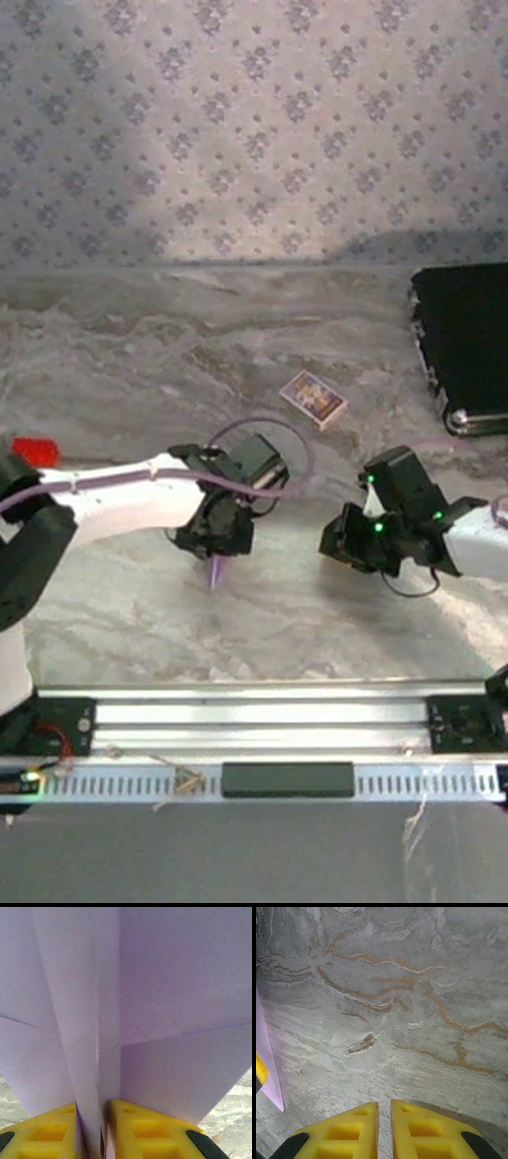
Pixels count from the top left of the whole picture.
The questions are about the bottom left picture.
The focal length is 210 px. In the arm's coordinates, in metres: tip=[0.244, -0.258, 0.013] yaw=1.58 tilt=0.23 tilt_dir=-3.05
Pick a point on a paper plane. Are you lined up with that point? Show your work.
Paper plane: at (146, 985)
Where the gripper would land: (98, 1110)
Offset right in the image ≈ 0.019 m
Offset up in the image ≈ 0.055 m
Image right, in the arm's axes = (cos(yaw), sin(yaw)) = (cos(1.58), sin(1.58)) = (-0.009, 1.000)
Image up, in the arm's axes = (-sin(yaw), cos(yaw)) = (-1.000, -0.009)
Move = offset right × image right + offset up × image up = 0.019 × (-0.009, 1.000) + 0.055 × (-1.000, -0.009) = (-0.055, 0.019) m
New position = tip + move = (0.244, -0.258) + (-0.055, 0.019) = (0.189, -0.239) m
Distance to move = √((-0.055)² + 0.019²) = 0.058 m
Lined up (within 0.02 m)? 0.058 ≥ 0.02, so no
